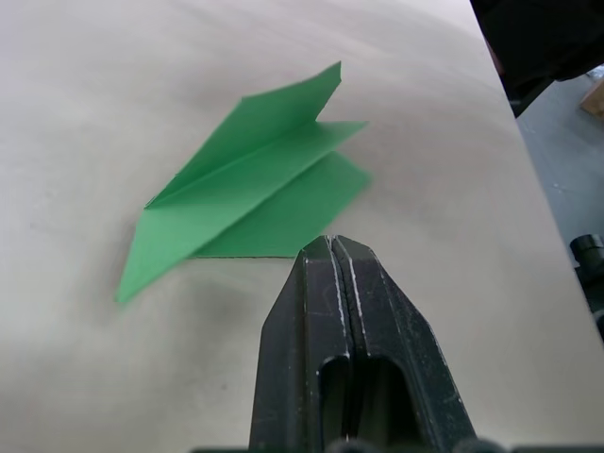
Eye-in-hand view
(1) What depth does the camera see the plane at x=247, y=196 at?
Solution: 16.6 cm.
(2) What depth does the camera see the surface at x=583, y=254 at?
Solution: 56.7 cm.
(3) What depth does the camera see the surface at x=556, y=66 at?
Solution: 85.3 cm.
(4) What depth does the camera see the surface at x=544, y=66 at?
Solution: 85.4 cm.
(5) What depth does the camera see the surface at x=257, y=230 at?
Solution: 16.0 cm.
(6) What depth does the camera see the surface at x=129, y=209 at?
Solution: 15.7 cm.
